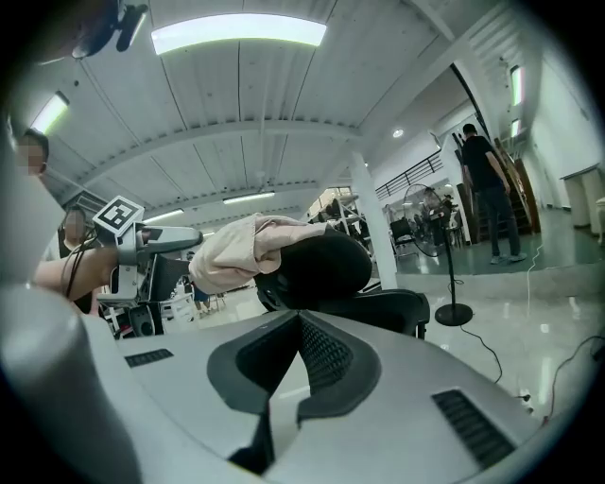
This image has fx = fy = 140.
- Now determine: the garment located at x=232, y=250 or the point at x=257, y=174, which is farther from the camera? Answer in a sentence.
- Between the garment located at x=232, y=250 and the point at x=257, y=174, the one lying at greater depth is the point at x=257, y=174.
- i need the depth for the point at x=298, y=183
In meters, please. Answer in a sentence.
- By my estimate, the point at x=298, y=183 is 3.64 m from the camera.
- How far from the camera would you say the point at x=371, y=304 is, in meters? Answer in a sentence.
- The camera sees the point at x=371, y=304 at a depth of 0.25 m.
